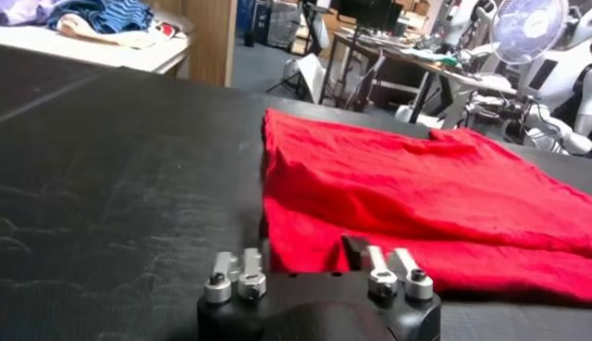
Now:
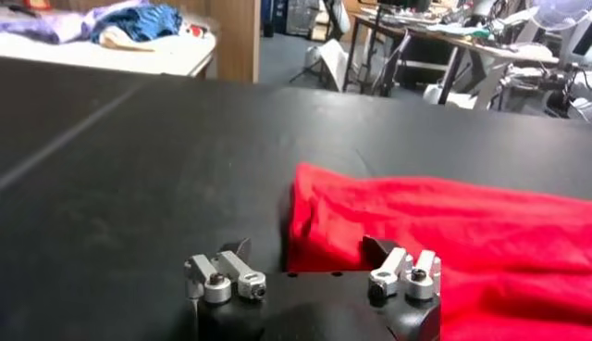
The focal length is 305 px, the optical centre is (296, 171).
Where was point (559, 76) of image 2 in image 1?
[516, 106]
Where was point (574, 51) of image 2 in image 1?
[530, 85]
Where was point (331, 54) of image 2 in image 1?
[309, 68]
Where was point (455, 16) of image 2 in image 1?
[427, 43]
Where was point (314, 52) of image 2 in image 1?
[292, 65]
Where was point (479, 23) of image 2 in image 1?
[448, 52]
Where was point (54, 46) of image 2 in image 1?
[3, 28]
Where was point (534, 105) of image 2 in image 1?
[495, 132]
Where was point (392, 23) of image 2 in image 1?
[368, 43]
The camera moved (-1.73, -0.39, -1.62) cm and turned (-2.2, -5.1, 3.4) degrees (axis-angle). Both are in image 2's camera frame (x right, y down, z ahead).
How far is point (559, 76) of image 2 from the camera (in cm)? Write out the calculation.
Match in image 1: (516, 106)
Lens distortion: small
Corrected for the turn = (516, 106) rotated by (2.2, 5.1, -3.4) degrees = (558, 73)
Shift in y = 73 - 76 = -3 px, too small to triangulate
Estimated depth ≈ 140.5 cm
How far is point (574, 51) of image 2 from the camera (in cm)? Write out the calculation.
Match in image 1: (530, 85)
Lens distortion: small
Corrected for the turn = (530, 85) rotated by (2.2, 5.1, -3.4) degrees = (573, 49)
Shift in y = 49 - 51 = -2 px, too small to triangulate
Estimated depth ≈ 163.1 cm
